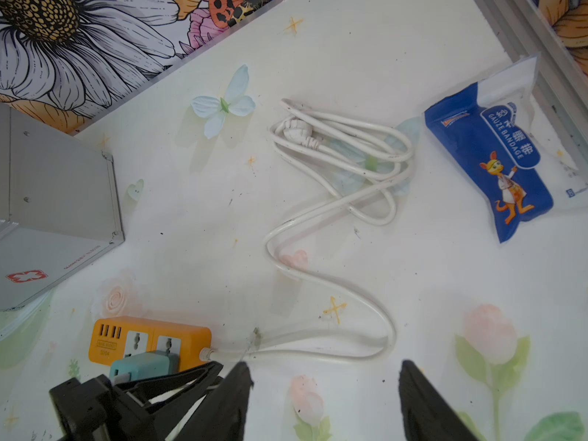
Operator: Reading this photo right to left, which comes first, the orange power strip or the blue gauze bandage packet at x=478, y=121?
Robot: the blue gauze bandage packet
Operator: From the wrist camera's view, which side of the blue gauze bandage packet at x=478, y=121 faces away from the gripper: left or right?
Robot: right
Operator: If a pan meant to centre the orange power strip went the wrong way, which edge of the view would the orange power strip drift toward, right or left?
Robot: left
